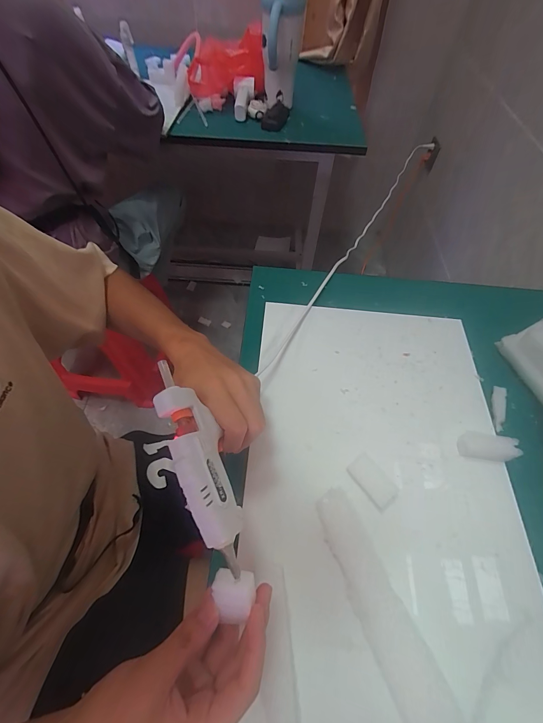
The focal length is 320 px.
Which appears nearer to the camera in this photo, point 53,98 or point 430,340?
point 430,340

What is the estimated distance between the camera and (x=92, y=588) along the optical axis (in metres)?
0.388

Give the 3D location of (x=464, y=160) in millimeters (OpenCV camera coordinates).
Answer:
(713, -746, 1158)

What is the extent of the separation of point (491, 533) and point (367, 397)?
0.619 ft

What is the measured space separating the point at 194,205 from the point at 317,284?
1359 mm

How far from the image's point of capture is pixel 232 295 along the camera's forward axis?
4.965 ft

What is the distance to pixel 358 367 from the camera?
1.424ft

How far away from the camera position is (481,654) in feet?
0.915

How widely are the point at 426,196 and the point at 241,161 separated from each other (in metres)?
0.817

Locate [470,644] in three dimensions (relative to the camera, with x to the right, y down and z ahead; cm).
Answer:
(17.5, 24.8, 28.0)

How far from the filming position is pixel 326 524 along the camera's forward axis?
1.065ft

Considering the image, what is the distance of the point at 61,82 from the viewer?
0.521m

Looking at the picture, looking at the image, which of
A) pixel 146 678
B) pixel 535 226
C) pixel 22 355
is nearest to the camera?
pixel 146 678

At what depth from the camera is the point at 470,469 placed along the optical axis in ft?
1.215

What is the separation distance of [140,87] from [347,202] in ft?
3.679

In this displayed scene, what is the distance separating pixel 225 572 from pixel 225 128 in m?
0.945

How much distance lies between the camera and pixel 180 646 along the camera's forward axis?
0.217 metres

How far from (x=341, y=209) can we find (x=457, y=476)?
1.553 metres

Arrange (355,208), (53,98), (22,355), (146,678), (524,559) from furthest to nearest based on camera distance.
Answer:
(355,208), (53,98), (524,559), (22,355), (146,678)

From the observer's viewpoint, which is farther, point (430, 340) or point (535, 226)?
point (535, 226)

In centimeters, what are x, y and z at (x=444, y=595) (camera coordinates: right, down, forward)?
(16.2, 21.9, 29.8)

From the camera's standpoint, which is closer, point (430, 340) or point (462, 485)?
point (462, 485)

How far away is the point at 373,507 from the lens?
332 mm
